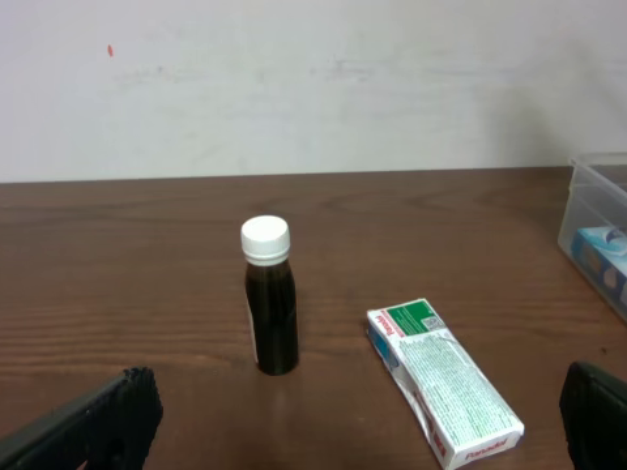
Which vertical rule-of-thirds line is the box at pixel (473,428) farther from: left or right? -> Left.
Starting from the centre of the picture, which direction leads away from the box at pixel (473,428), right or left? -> Left.
